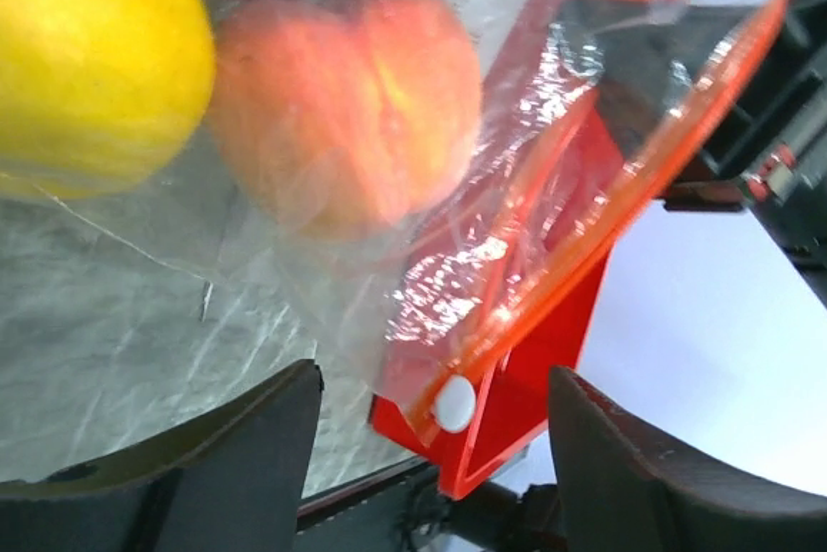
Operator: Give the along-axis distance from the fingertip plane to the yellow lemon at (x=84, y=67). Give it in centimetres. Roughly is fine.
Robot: 1cm
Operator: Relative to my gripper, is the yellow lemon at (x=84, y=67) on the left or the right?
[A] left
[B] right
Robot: [A]
